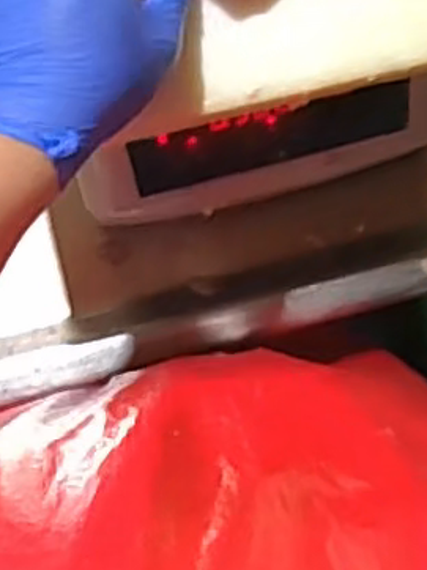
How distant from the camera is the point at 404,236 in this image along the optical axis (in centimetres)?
63.7

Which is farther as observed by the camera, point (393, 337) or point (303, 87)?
point (393, 337)

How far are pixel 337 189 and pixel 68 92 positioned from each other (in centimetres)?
26.9

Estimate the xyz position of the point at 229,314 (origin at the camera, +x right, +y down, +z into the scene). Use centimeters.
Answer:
(1.0, 1.7, 59.8)

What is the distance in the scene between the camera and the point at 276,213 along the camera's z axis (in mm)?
601

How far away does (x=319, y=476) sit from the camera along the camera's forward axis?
0.303m

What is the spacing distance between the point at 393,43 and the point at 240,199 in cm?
16.1

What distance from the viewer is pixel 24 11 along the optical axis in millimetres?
374

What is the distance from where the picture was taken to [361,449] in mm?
327

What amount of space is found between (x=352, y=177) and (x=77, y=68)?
0.882 ft

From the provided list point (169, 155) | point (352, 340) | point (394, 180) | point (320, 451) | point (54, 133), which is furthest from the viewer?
point (352, 340)

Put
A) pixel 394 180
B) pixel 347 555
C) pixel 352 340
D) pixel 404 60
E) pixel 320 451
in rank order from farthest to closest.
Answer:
pixel 352 340, pixel 394 180, pixel 404 60, pixel 320 451, pixel 347 555

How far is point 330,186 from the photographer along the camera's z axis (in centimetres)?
60.2

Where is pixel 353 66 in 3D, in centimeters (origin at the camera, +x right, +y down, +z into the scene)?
(6.5, -10.1, 44.0)

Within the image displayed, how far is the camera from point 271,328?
23.37 inches

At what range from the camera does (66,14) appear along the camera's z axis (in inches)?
14.68

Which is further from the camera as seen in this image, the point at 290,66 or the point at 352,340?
the point at 352,340

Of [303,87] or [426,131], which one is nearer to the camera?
[303,87]

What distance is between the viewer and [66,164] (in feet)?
1.239

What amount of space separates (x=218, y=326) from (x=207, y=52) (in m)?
0.212

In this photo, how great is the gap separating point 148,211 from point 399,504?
304 millimetres

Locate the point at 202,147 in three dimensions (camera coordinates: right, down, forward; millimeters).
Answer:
(-6, -79, 550)
